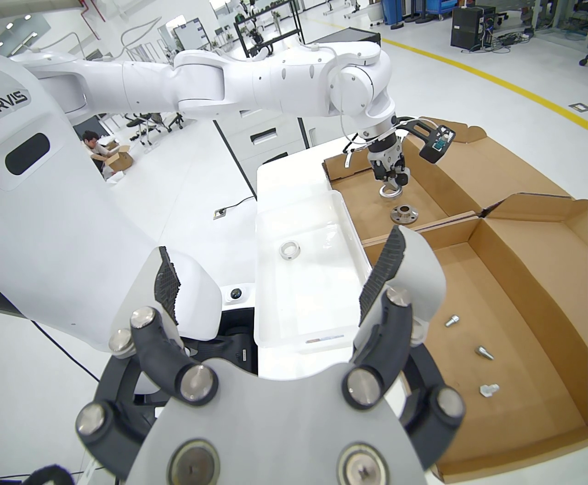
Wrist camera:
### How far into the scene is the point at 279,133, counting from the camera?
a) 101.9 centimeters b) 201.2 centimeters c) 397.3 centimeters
a

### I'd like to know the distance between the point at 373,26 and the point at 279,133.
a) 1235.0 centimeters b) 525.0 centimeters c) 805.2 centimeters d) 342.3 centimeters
b

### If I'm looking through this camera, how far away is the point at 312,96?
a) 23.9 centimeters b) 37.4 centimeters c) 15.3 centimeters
b

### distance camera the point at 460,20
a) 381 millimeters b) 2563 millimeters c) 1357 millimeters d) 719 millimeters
b

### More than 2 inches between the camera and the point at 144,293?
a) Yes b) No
a

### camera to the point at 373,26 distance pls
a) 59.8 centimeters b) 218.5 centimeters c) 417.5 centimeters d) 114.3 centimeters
c

